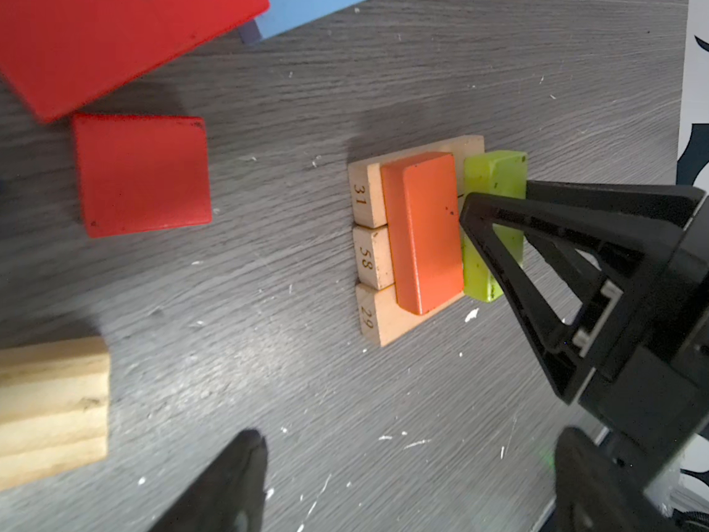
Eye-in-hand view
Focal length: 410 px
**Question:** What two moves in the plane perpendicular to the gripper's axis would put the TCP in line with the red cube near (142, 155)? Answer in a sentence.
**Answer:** The gripper should go 0.069 m left and 0.052 m up.

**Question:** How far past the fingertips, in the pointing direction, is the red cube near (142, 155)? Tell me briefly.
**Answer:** 0.044 m ahead.

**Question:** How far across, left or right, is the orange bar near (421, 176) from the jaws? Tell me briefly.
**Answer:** Best guess: 0.009 m right.

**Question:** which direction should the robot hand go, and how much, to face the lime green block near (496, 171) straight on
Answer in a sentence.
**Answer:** That's 0.040 m right and 0.027 m up.

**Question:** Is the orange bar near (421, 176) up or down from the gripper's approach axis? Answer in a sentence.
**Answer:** The gripper should go up.

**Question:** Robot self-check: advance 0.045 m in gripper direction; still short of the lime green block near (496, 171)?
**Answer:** yes

